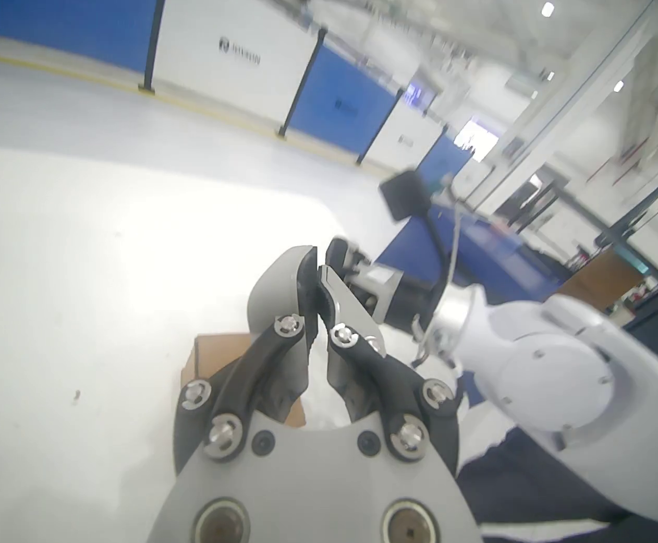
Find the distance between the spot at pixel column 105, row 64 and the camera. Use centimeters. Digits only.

191.4

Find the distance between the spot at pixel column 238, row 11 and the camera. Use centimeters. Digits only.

199.5

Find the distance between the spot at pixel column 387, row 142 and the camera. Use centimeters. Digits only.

381.5

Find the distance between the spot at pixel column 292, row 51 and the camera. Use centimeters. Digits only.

241.4

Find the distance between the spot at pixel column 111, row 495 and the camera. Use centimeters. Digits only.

16.1

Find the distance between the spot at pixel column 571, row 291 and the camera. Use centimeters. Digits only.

50.4

